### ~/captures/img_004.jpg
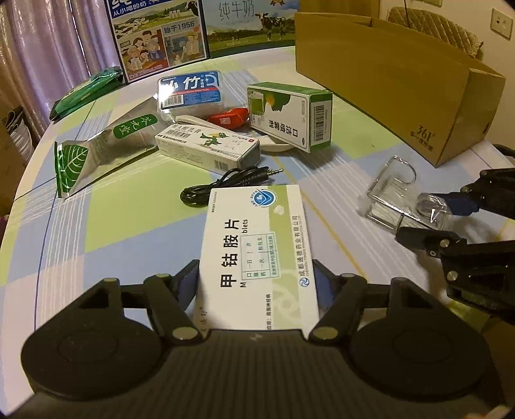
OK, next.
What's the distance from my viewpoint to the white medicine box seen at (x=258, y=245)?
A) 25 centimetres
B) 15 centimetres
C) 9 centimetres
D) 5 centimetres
B
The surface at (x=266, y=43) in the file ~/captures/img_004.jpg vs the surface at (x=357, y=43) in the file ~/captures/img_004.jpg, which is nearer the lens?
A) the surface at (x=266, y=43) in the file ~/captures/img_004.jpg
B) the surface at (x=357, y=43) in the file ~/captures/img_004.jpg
B
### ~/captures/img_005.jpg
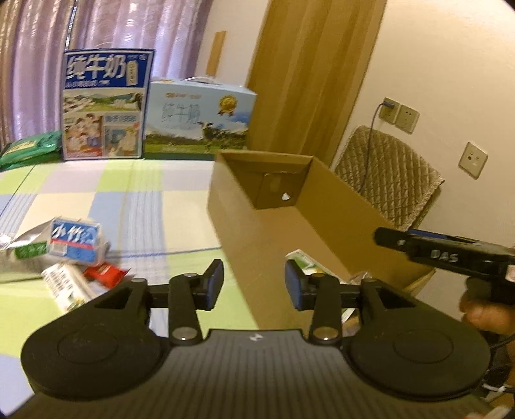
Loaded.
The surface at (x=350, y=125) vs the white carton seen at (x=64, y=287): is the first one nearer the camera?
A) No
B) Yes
A
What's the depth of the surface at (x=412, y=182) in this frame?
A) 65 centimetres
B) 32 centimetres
A
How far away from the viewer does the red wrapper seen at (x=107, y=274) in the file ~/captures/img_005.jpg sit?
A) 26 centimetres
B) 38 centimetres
A
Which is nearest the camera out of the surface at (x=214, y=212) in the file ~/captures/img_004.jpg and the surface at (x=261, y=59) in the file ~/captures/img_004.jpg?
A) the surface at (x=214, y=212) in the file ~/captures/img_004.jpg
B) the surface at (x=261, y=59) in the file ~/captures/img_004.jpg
A
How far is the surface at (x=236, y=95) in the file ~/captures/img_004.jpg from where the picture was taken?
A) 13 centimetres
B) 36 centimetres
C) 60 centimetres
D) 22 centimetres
B
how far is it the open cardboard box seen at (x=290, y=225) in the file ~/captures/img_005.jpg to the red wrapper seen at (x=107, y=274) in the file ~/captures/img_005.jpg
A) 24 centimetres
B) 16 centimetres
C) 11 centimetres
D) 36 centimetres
D
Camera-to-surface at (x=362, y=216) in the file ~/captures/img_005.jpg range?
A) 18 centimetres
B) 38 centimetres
B
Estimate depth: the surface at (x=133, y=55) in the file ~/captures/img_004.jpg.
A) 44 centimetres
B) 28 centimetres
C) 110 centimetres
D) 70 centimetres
A
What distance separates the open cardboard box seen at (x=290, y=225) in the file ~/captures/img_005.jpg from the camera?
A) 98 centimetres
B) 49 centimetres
B
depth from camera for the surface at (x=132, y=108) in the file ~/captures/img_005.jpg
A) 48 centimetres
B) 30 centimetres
A
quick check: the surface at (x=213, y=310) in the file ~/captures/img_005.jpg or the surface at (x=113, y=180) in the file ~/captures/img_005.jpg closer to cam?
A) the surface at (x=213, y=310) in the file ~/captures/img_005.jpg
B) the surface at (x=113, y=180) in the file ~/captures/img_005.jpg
A
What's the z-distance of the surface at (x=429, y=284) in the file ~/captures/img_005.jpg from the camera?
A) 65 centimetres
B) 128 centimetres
A
